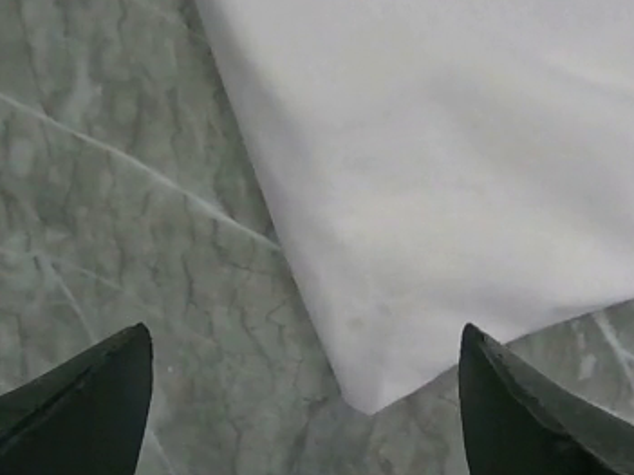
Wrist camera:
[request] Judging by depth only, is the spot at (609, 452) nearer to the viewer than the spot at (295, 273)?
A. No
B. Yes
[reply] B.
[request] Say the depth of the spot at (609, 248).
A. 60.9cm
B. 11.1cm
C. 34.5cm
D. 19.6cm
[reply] D.
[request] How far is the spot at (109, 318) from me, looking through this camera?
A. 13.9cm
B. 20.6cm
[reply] B.
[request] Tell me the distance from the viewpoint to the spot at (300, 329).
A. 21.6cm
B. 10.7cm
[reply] A.
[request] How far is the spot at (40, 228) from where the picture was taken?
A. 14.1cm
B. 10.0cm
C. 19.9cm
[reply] C.
